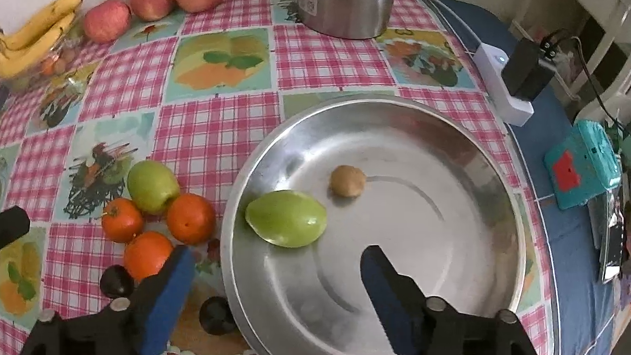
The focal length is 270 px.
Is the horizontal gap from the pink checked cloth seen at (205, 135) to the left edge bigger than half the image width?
No
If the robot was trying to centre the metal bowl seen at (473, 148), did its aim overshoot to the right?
No
